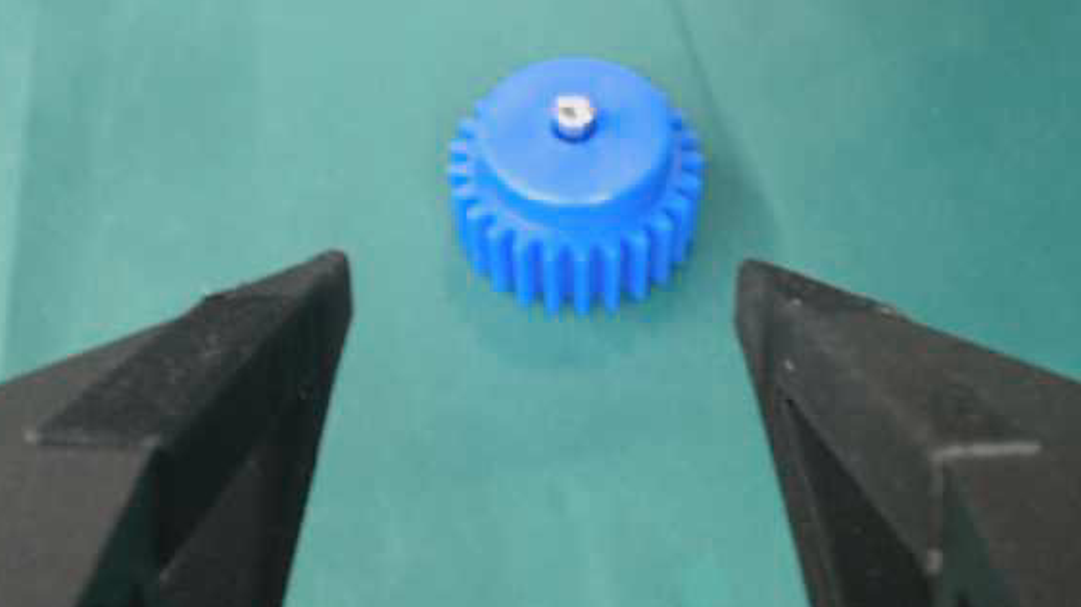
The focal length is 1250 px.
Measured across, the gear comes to 7.8 cm.
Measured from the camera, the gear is 37.0 cm away.
